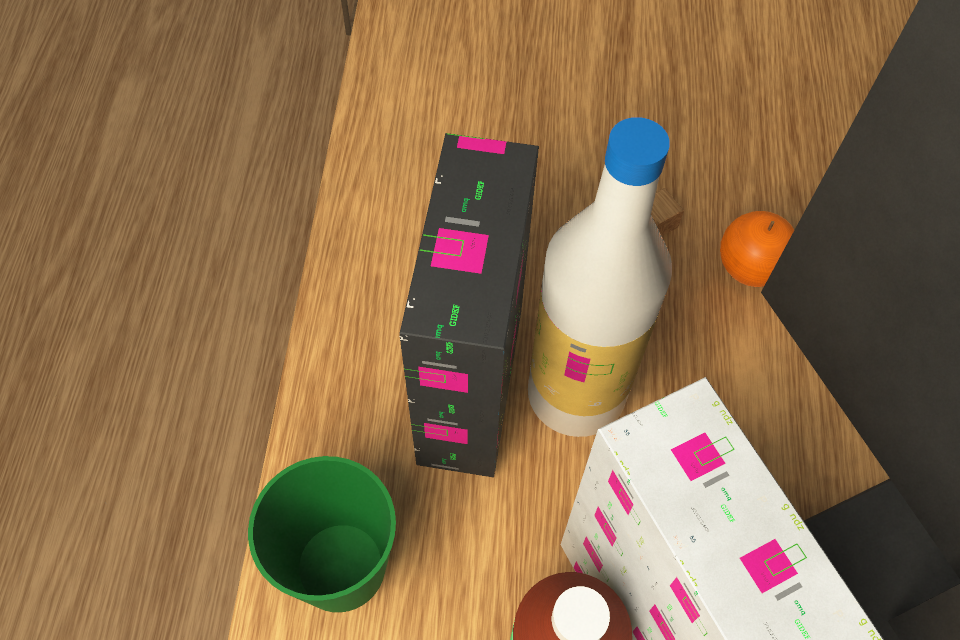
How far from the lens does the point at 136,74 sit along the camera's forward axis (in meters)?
1.873

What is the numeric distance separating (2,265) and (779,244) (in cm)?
140.1

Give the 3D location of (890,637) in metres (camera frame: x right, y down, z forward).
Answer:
(0.276, 0.213, 0.647)

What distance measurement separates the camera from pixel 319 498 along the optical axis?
0.646 metres

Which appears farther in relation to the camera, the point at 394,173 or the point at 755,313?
the point at 394,173

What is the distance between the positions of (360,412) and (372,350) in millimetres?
53

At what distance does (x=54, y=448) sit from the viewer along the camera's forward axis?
1.507 meters

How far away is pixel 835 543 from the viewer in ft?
2.222

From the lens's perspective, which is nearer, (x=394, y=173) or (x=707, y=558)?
(x=707, y=558)

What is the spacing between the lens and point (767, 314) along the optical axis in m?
0.776

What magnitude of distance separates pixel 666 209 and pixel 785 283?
155 mm

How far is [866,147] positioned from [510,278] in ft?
0.685

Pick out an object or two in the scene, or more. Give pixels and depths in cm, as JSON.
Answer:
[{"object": "cup", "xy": [323, 532], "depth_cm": 68.2}]

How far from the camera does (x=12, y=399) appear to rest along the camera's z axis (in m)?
1.545

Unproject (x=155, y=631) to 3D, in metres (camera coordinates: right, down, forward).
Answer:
(-0.464, 0.446, 1.378)

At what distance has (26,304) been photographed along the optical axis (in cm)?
162.8

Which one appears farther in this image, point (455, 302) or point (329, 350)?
point (329, 350)

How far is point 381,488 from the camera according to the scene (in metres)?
0.598
